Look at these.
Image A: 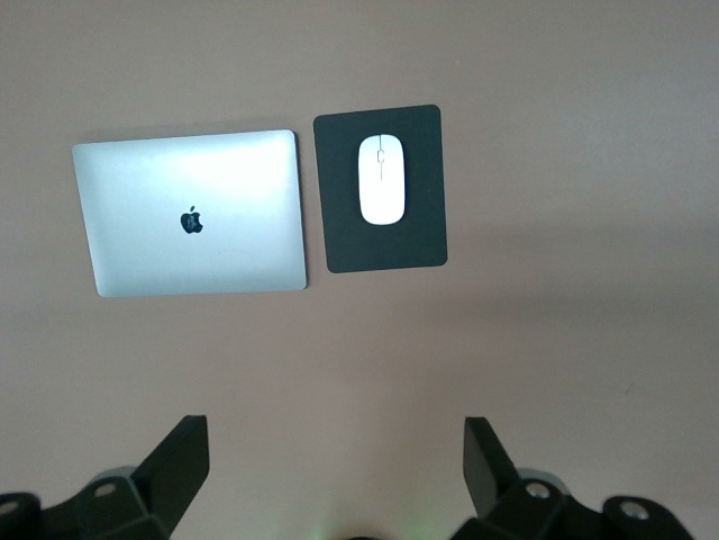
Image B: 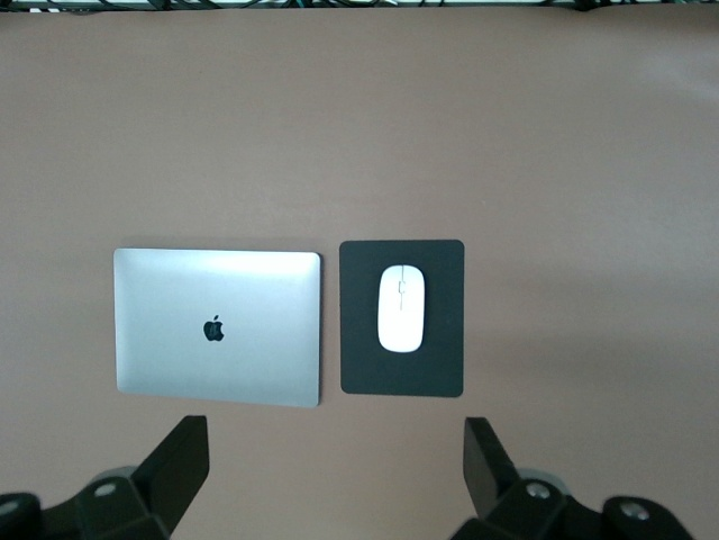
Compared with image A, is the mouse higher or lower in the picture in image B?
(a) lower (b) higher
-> (a) lower
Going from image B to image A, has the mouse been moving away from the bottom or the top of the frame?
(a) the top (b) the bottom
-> (b) the bottom
